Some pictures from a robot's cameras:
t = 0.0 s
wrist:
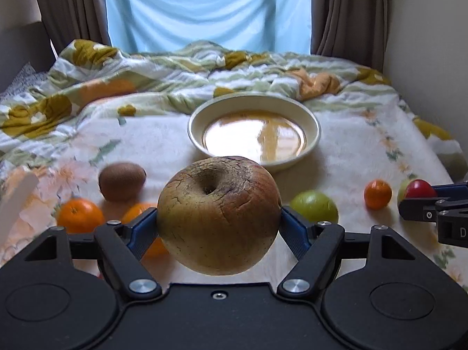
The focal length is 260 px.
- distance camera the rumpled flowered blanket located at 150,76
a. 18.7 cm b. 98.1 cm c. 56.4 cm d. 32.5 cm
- b
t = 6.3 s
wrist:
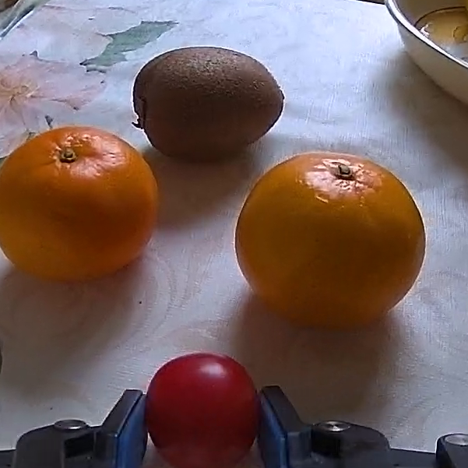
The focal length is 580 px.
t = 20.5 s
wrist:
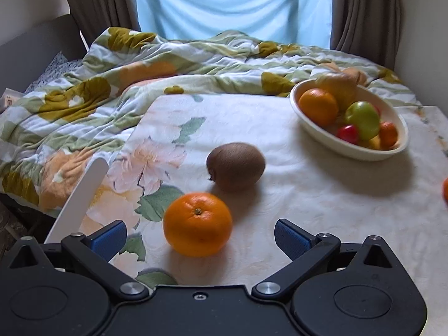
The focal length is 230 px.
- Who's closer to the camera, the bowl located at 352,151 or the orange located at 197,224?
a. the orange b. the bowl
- a
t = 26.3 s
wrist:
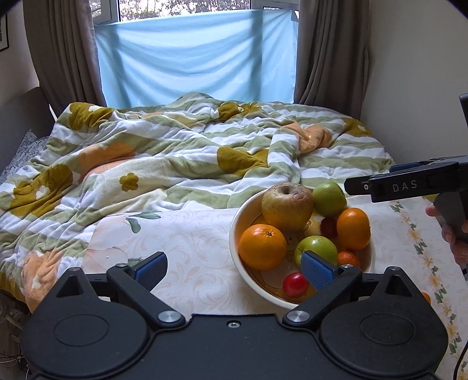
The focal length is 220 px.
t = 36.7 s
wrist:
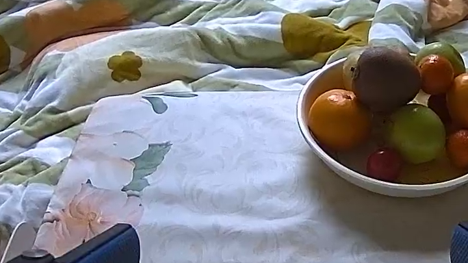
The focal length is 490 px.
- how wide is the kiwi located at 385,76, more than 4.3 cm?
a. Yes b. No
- a
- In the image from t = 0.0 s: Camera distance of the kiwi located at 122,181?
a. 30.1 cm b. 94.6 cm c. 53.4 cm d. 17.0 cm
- a
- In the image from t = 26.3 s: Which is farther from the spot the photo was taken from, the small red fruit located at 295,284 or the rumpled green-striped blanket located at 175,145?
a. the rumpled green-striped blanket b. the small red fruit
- a
